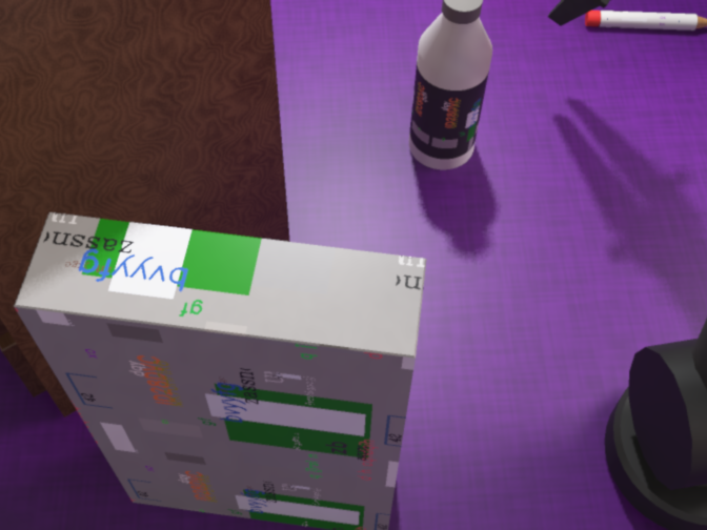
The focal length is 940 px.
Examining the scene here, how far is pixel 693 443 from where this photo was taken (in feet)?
1.877

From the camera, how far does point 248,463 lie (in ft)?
1.877

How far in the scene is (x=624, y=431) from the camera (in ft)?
2.218

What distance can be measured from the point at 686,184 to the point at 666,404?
29.9cm

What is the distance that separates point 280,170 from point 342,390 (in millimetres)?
224

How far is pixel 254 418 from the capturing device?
0.508 m

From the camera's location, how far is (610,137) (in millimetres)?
862

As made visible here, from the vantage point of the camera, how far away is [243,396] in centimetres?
48.5

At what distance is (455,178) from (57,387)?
0.378 m

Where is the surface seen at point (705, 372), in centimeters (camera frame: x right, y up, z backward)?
(21.5, -6.6, -57.5)

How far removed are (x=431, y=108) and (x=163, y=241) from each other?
14.98 inches

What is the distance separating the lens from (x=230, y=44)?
1.709 feet

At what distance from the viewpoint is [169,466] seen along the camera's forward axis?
59.8 centimetres

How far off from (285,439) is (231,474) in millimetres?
85

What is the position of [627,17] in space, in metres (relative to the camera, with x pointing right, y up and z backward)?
(0.268, 0.243, -0.922)

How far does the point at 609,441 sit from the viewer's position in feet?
2.261

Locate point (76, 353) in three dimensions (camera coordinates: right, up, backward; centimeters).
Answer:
(-13.7, -4.4, -46.7)
